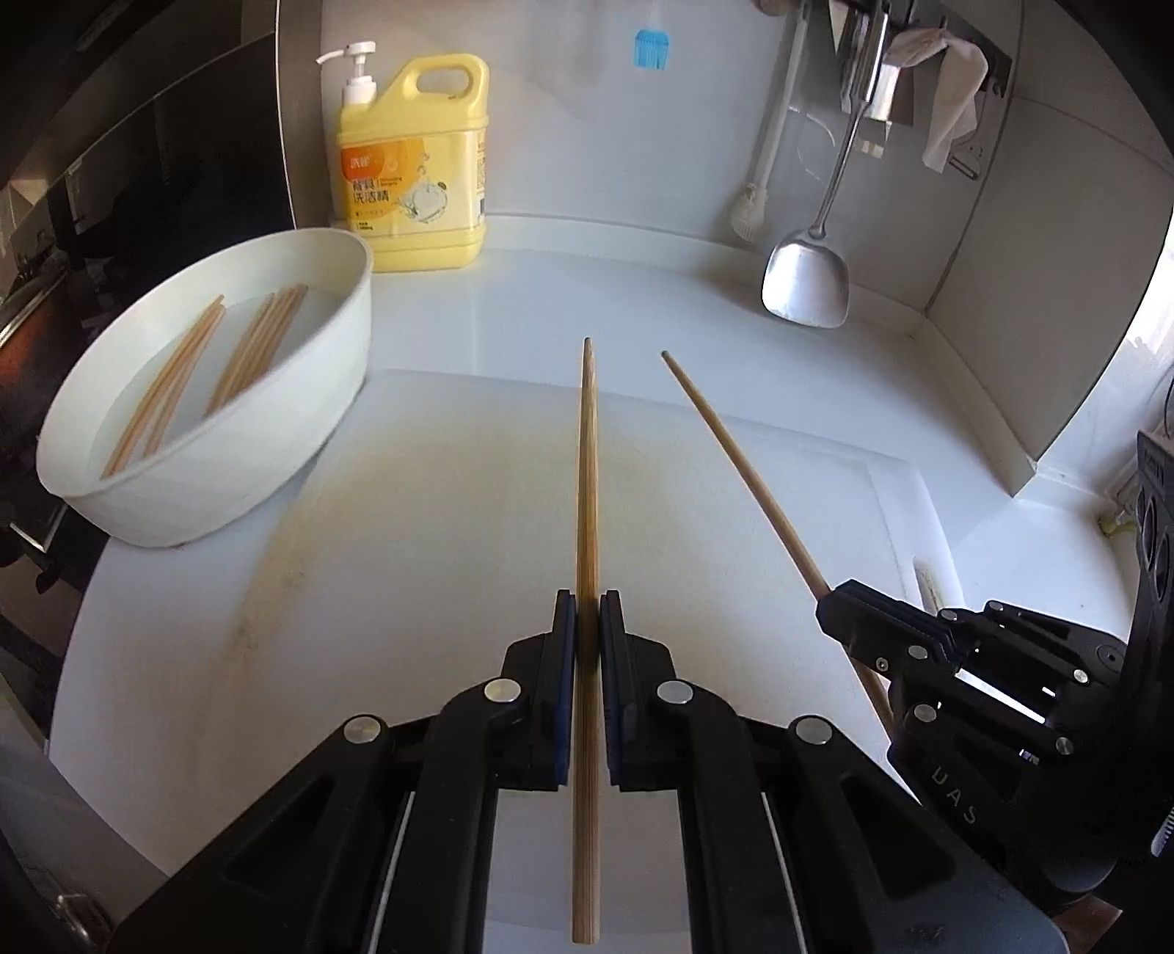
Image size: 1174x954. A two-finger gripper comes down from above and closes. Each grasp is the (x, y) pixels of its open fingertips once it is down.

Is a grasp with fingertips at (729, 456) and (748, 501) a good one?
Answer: No

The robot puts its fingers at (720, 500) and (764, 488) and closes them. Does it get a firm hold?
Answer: Yes

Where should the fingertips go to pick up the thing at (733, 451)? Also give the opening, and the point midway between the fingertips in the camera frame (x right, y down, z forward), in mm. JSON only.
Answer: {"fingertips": [[712, 478], [763, 477]], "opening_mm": 32, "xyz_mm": [82, -7, 234]}

